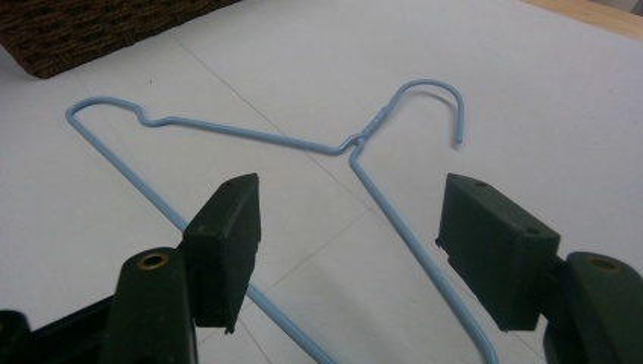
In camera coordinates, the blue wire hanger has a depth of 22.8 cm.
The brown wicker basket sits 27.3 cm from the camera.
